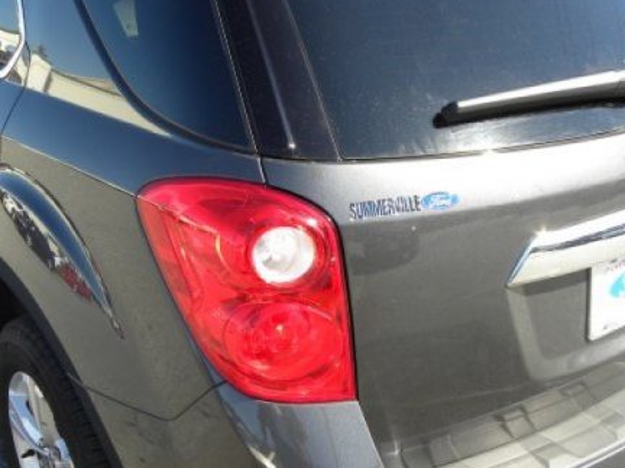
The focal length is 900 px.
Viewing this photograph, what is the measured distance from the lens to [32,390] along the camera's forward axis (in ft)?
7.51

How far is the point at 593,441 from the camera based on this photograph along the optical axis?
6.38 ft

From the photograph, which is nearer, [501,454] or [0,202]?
[501,454]

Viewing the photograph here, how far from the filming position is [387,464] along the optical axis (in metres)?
1.72

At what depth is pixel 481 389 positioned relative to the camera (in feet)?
5.98

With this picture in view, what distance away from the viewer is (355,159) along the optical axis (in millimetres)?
1645

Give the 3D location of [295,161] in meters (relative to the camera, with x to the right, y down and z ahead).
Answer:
(-0.03, -0.13, 1.62)

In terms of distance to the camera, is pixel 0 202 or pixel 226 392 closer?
pixel 226 392

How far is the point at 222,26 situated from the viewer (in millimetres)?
1729

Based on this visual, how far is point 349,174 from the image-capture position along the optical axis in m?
1.63

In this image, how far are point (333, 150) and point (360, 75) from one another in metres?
0.17

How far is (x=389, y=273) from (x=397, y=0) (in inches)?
22.0

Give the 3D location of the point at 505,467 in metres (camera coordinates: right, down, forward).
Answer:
(0.38, 0.46, 1.84)

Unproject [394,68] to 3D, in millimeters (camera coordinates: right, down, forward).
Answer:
(154, -316, 1743)

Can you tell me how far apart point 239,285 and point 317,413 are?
0.89ft

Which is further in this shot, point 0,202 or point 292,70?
point 0,202

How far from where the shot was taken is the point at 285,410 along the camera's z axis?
1632mm

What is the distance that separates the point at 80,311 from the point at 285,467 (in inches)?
23.5

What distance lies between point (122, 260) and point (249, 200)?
0.33 meters

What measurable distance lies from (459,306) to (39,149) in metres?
1.04

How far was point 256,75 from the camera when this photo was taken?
1.68 m
